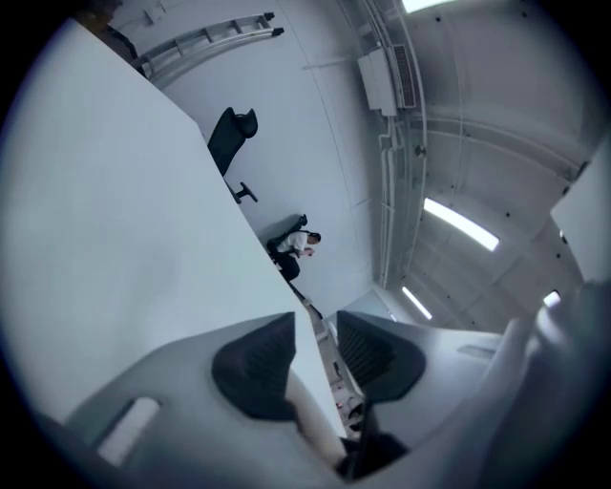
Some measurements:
depth to pixel (431, 241) ... 2.94 metres
nearest pick (pixel (355, 196), pixel (358, 119)) ... pixel (358, 119)
closer one (pixel (403, 300), pixel (374, 221)) ... pixel (374, 221)
deeper object, pixel (356, 213) vs pixel (389, 149) ... pixel (356, 213)
